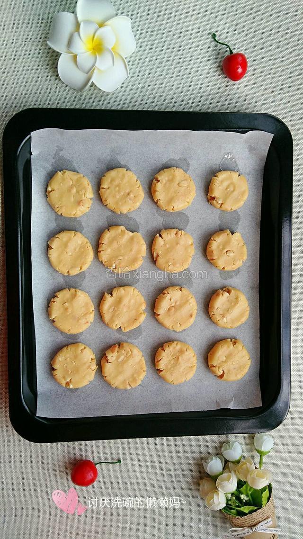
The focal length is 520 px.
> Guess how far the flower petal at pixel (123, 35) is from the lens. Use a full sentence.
The estimated depth of the flower petal at pixel (123, 35) from the camera is 50.2cm.
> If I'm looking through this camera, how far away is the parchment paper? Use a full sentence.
In this image, the depth of the parchment paper is roughly 52.6cm.
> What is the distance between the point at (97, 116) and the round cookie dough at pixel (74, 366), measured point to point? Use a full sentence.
The actual distance between the point at (97, 116) and the round cookie dough at pixel (74, 366) is close to 24.2cm.
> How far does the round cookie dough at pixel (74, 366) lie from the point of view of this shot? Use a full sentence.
In this image, the depth of the round cookie dough at pixel (74, 366) is roughly 50.7cm.
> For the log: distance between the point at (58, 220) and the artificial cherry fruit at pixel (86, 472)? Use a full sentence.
The 3D distance between the point at (58, 220) and the artificial cherry fruit at pixel (86, 472) comes to 25.2cm.
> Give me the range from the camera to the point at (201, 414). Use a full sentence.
The point at (201, 414) lies at roughly 52.0cm from the camera.
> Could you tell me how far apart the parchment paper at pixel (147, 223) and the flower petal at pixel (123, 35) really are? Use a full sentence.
In the real scene, the parchment paper at pixel (147, 223) and the flower petal at pixel (123, 35) are separated by 18.3cm, point to point.
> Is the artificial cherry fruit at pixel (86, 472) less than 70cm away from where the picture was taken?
Yes.
